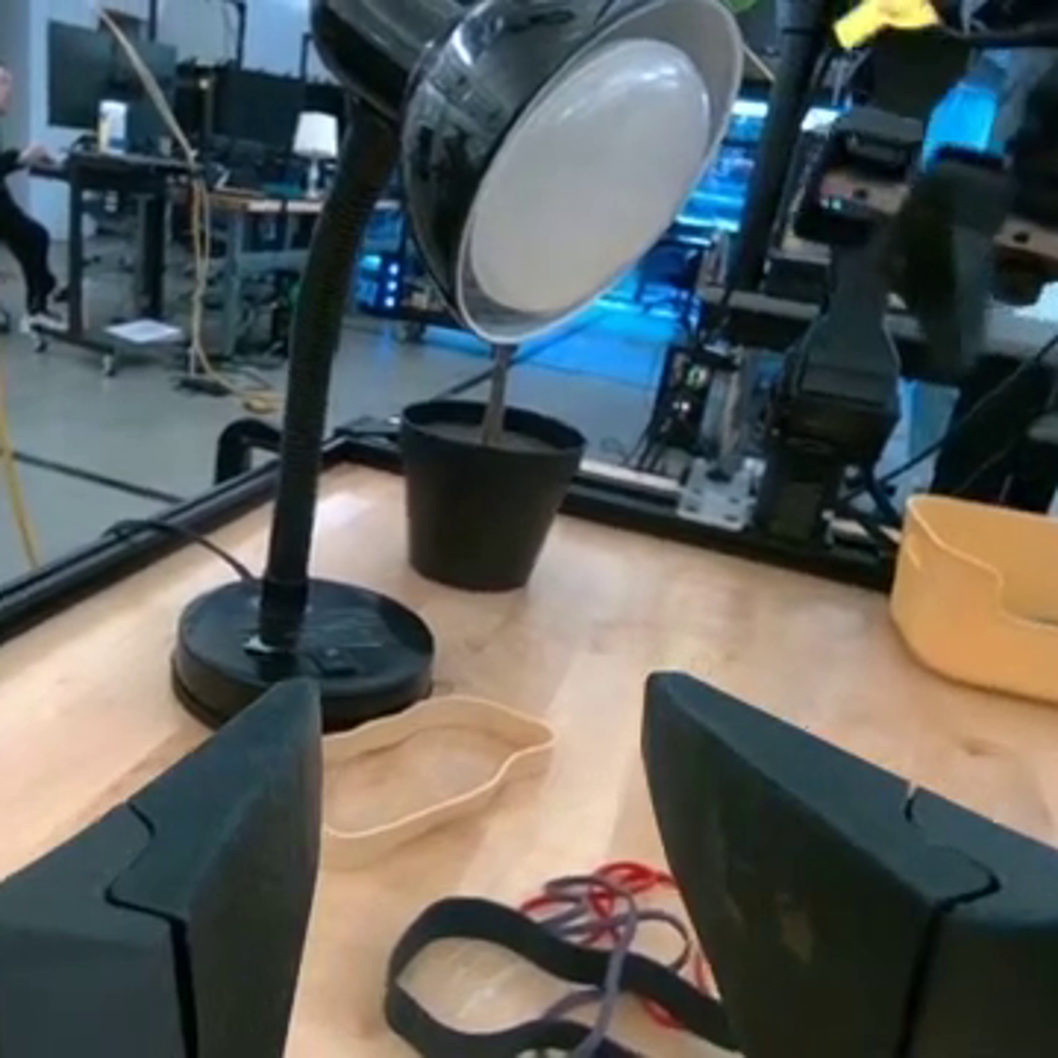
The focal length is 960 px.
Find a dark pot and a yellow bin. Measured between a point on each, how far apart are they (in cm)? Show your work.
Dark pot: pixel (483, 489), depth ~ 56.4 cm
Yellow bin: pixel (1000, 645), depth ~ 53.3 cm
Gap in the image plane ~ 30.3 cm
Depth gap = 56.4 - 53.3 = 3.1 cm
Total distance = sqrt(gap in the image plane**2 + depth gap**2) = sqrt(30.3**2 + 3.1**2) = 30.5 cm
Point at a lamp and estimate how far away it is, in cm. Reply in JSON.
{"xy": [548, 104], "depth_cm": 28.2}
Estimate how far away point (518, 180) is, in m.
0.290
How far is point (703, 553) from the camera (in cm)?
72.1
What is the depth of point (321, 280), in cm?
41.1
